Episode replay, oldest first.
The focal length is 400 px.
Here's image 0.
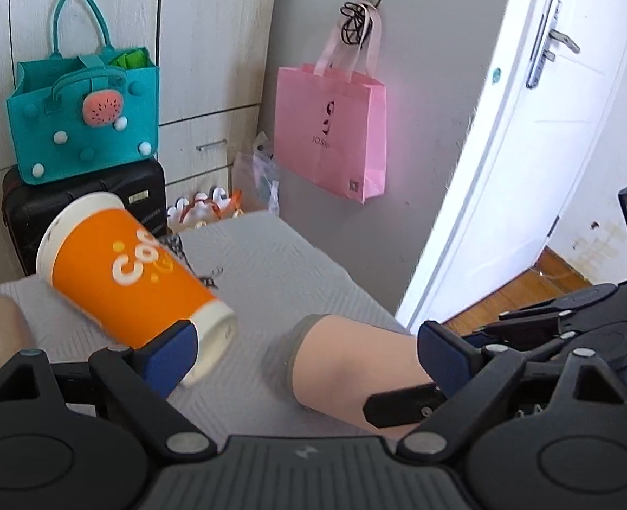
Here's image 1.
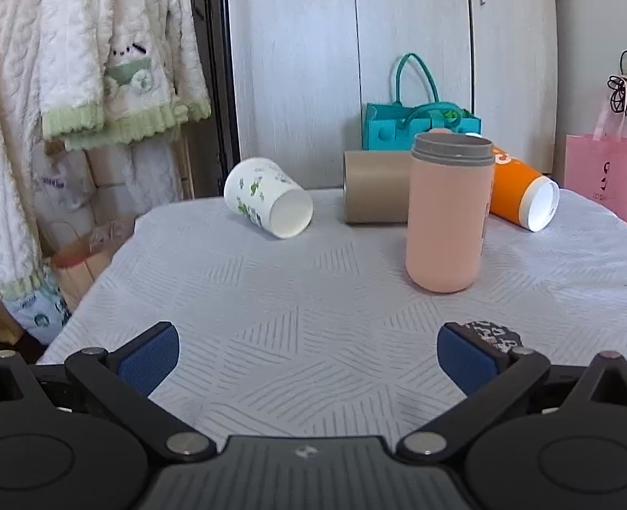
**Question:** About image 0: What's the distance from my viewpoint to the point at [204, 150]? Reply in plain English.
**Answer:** Roughly 111 cm from the viewpoint.

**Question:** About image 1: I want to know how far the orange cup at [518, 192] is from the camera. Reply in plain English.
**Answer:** Its depth is about 39 cm.

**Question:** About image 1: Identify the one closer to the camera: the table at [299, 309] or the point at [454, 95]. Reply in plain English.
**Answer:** The table at [299, 309] is in front.

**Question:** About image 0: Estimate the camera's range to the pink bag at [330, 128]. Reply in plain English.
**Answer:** Somewhere near 87 cm.

